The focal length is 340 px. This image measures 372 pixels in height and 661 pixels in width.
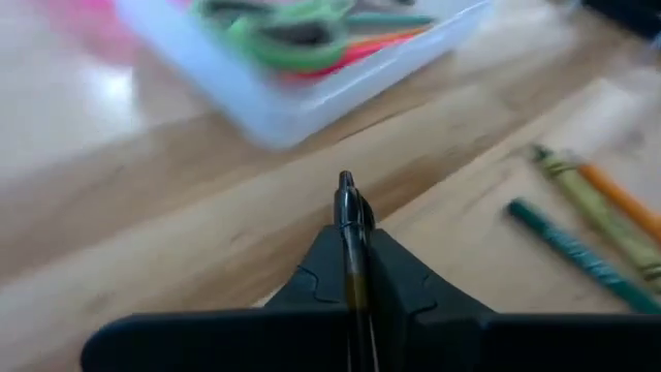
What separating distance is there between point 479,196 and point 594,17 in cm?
38.8

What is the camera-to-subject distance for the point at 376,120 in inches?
7.14

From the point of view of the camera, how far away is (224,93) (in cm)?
15.0

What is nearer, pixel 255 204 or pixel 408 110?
pixel 255 204

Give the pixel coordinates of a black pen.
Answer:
[349, 211]

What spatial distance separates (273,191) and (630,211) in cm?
19.2

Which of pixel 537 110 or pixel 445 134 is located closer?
pixel 445 134

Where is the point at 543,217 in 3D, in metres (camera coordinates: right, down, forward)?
(0.103, 0.014, 0.162)

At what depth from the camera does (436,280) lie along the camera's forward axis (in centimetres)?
7.0

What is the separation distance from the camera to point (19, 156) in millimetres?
122

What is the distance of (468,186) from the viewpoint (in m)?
0.167

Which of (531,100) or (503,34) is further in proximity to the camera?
(503,34)

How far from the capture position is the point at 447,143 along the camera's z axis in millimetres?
184

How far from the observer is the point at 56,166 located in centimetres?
12.3

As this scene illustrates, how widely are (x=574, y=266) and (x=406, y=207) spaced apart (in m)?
0.082

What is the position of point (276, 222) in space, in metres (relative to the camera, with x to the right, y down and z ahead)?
(-0.022, 0.013, 0.130)

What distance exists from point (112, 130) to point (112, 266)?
0.062m

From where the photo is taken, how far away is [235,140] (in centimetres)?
15.0
